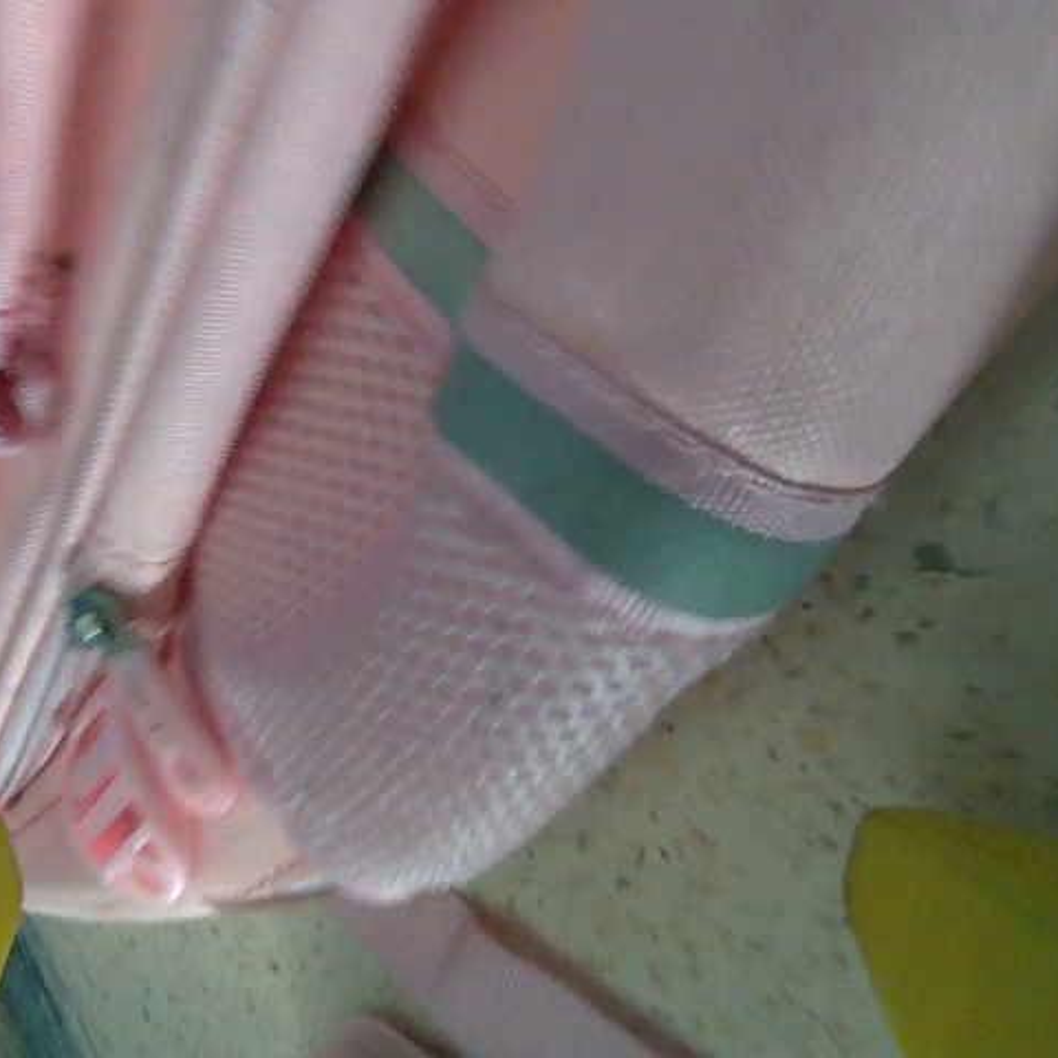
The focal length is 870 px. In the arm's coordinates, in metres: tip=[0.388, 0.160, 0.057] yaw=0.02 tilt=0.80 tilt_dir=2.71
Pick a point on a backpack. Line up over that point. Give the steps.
Backpack: at (270, 419)
Going straight down, the gripper lands at: (456, 844)
Gap right in the picture: about -0.031 m
Gap up in the picture: about 0.047 m
Picture right, in the arm's axes = (cos(yaw), sin(yaw)) = (cos(0.02), sin(0.02)) = (1.000, 0.020)
Picture up, in the arm's axes = (-sin(yaw), cos(yaw)) = (-0.020, 1.000)
Move = gap right * picture right + gap up * picture up = -0.031 * (1.000, 0.020) + 0.047 * (-0.020, 1.000) = (-0.032, 0.046) m
New position = tip + move = (0.388, 0.160) + (-0.032, 0.046) = (0.356, 0.206) m
Length of the move = sqrt((-0.032)^2 + 0.046^2) = 0.056 m
Lined up before the move (within 0.02 m)? 0.056 >= 0.02, so no
